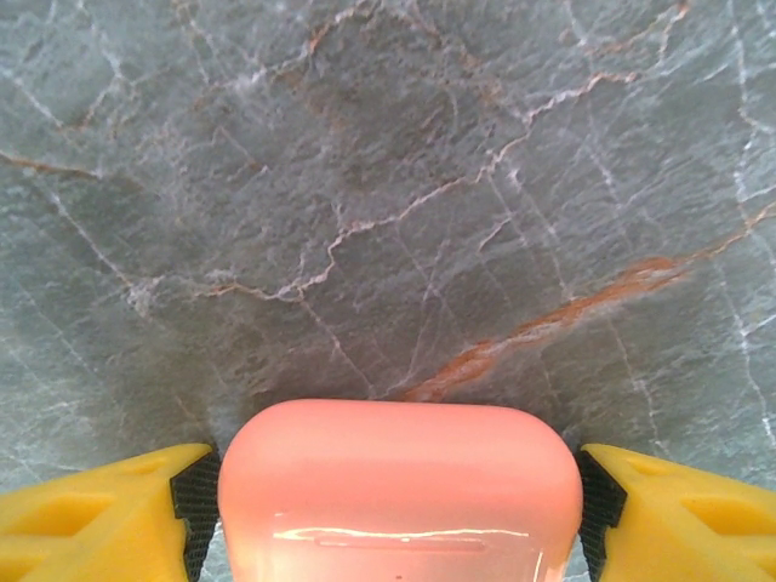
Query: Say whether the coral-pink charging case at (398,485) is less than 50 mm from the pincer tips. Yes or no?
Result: Yes.
